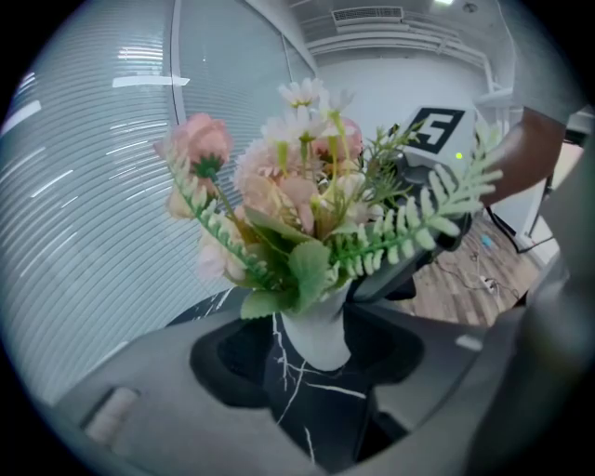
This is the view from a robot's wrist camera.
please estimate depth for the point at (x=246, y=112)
Depth: 21.9 in.

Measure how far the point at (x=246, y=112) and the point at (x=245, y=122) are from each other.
I'd say 2.6 in.

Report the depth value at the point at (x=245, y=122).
22.4 in.

